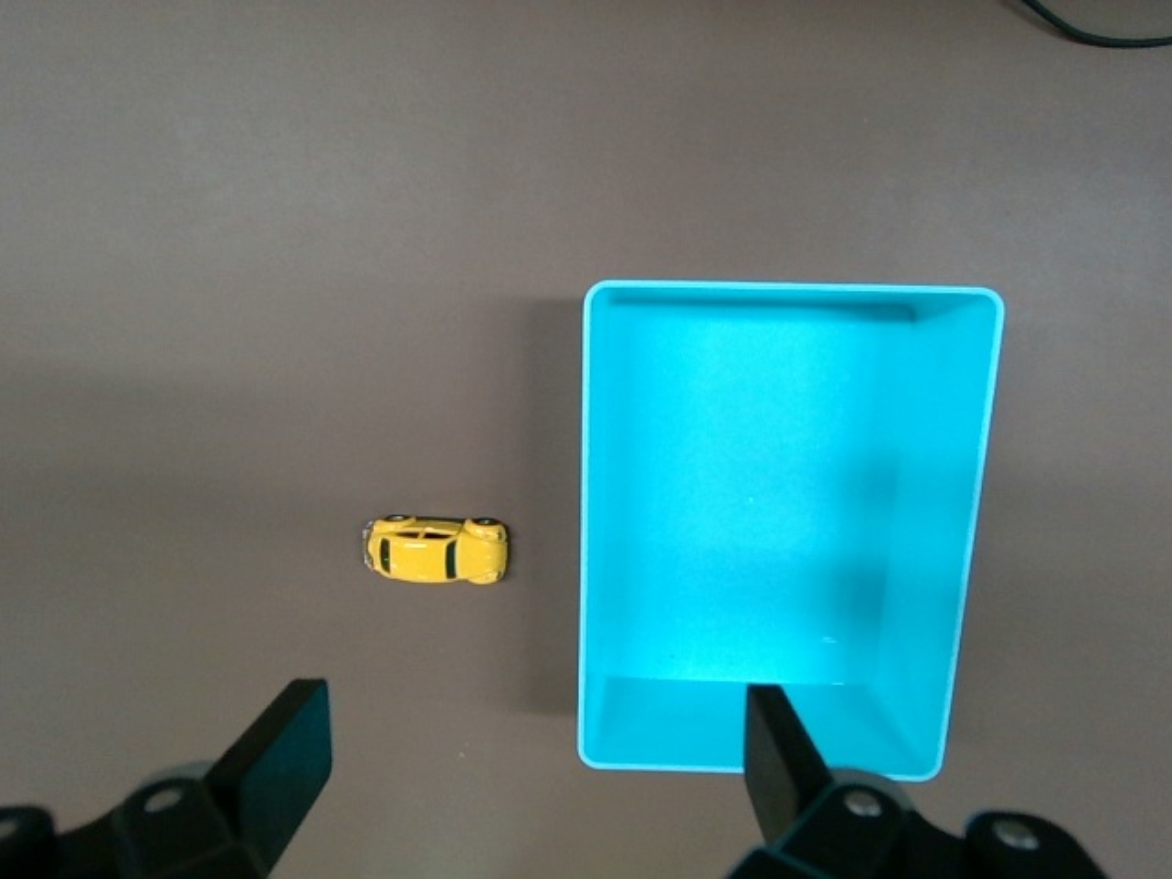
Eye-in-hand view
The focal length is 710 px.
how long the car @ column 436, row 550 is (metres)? 0.108 m
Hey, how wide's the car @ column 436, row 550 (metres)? 0.048 m
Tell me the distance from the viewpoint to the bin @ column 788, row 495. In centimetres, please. 53.2 cm
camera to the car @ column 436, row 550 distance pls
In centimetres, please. 52.0 cm
